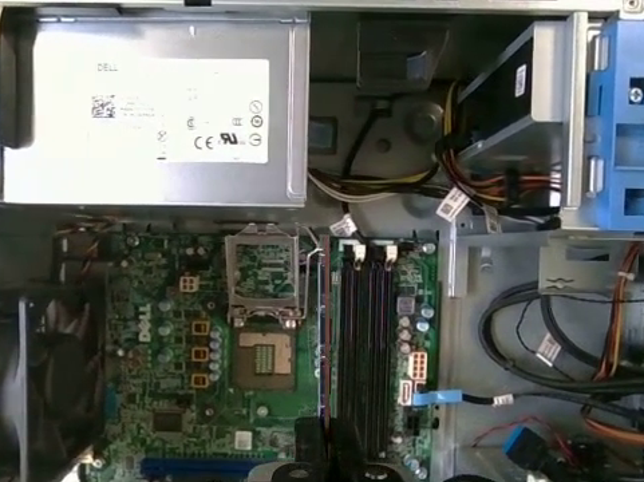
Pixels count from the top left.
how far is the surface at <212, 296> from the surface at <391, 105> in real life Approximately 0.182 m.
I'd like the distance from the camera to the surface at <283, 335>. Approximately 0.360 m.
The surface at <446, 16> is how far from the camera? Approximately 0.222 m.
